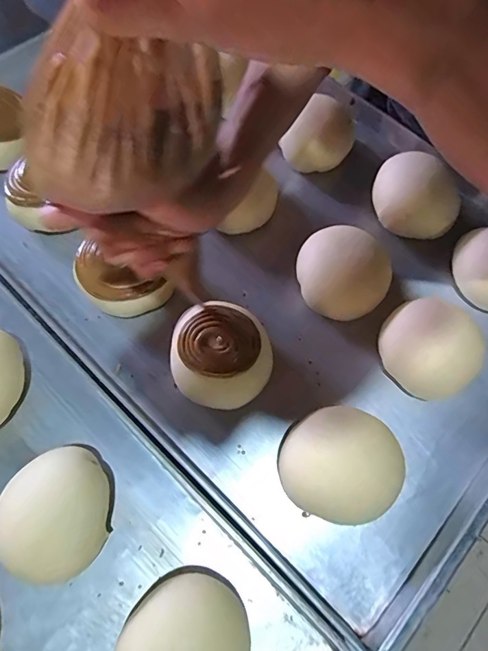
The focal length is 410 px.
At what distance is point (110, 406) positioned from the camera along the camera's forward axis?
1.259 ft

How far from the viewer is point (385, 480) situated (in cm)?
33.2

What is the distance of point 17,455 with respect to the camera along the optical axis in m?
0.369

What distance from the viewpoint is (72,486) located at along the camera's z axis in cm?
31.5

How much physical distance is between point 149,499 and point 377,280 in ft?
0.961

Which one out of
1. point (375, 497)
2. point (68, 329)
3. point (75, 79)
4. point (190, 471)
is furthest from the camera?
point (68, 329)

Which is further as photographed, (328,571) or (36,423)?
(36,423)

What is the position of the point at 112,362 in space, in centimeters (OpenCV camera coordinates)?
(-12.6, 3.5, 39.5)

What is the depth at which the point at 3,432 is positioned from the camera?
1.228 ft

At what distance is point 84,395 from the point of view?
386 millimetres

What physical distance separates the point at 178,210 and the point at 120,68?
81 mm

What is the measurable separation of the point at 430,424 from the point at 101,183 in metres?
0.350

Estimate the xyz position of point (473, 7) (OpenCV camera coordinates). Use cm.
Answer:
(8.1, -11.2, 14.7)

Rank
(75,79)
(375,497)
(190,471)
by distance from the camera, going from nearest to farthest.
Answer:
1. (75,79)
2. (375,497)
3. (190,471)

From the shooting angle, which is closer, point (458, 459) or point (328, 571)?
point (328, 571)

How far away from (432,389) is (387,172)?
240 mm

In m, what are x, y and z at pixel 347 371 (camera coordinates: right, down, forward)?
(0.102, 0.045, 0.408)

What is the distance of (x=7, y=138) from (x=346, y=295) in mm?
395

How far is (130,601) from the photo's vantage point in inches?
12.64

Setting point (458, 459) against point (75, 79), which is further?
point (458, 459)

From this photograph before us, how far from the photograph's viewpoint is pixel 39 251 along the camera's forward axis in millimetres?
444

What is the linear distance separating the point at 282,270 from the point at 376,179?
143 millimetres

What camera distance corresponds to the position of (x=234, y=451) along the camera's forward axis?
37.3 centimetres
